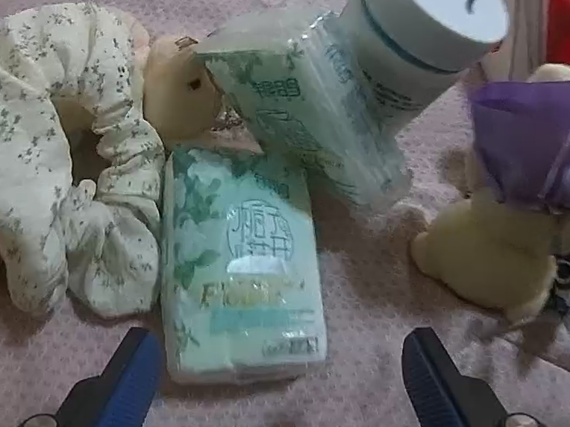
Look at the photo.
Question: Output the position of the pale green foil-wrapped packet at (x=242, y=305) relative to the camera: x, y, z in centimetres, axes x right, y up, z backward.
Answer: -1.3, -2.8, -13.4

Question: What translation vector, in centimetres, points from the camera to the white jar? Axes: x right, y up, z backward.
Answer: 4.0, 5.7, -11.8

